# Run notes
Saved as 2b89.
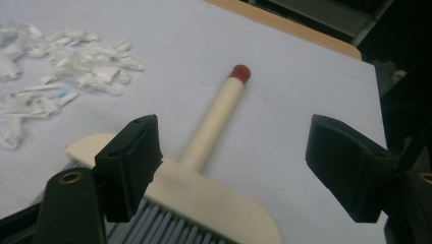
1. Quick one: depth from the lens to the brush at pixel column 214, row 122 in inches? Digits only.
8.2
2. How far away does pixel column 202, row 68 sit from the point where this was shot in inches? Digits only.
10.4
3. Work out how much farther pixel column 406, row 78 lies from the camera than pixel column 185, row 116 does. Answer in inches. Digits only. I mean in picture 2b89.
31.8
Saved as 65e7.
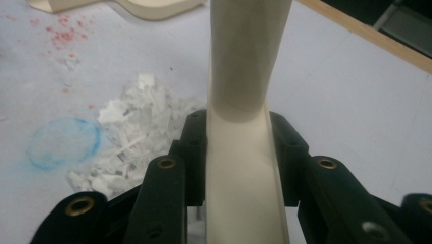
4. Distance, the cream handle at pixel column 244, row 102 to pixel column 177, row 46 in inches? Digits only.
7.3
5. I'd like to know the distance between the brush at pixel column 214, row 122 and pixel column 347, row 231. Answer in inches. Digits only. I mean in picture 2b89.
5.7
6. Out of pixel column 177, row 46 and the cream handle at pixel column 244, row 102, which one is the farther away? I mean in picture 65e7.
pixel column 177, row 46
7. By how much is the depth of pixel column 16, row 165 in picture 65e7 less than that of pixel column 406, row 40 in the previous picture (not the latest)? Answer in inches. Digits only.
53.3
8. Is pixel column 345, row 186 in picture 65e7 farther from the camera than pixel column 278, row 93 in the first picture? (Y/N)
N.
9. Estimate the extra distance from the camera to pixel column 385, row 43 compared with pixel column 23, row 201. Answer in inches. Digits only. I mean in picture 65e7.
9.2
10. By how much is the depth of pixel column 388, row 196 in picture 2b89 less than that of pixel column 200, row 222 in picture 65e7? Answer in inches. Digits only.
2.9
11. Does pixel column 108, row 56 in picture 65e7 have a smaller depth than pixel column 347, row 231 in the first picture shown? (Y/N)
N.
